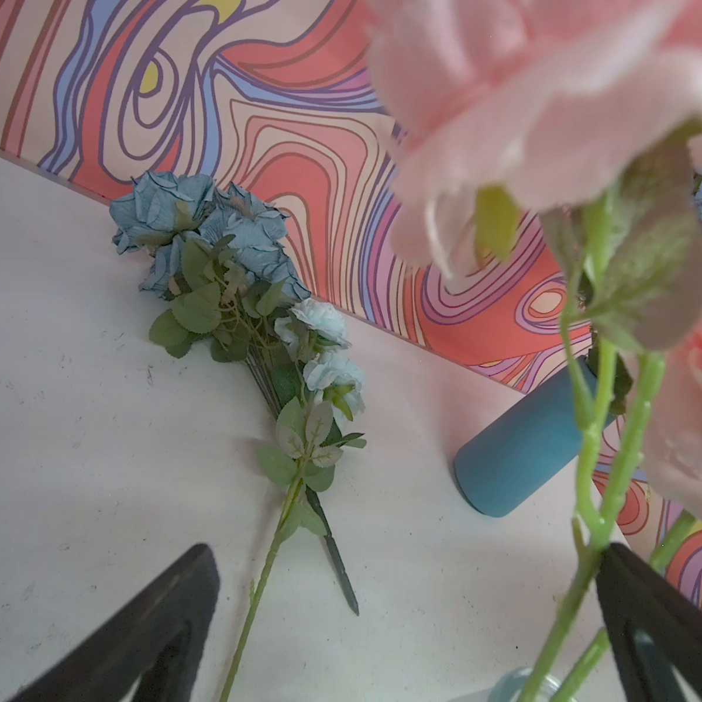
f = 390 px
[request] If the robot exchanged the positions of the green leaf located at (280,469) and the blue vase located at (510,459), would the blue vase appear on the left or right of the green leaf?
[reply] left
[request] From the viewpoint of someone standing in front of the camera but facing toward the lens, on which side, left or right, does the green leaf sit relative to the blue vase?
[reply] right
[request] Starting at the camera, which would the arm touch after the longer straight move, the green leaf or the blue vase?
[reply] the blue vase
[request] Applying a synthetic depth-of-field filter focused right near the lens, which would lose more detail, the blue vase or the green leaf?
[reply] the blue vase
